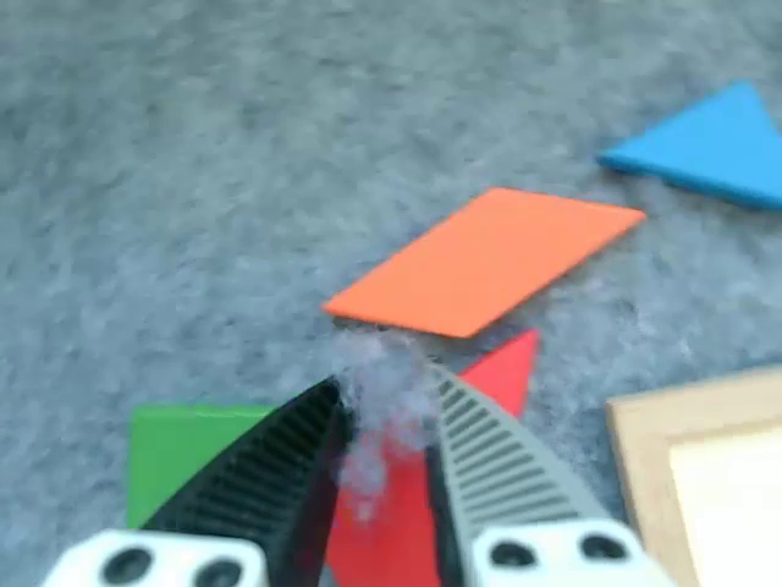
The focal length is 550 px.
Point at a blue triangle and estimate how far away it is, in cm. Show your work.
Location: (715, 147)
Edge pixels: (688, 189), (713, 96)
Apparent span = √((713 - 688)² + (189 - 96)²) = 96 px
Physical span ≈ 2.0 cm
Distance from the camera = focal length · physical span / apparent span = 550 · 2.0 / 96 = 11.5 cm
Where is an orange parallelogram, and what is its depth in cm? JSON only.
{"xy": [489, 259], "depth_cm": 12.2}
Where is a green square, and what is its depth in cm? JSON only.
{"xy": [185, 459], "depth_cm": 12.8}
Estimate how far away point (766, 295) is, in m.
0.125
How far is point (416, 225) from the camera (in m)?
0.134
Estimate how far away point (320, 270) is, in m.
0.136
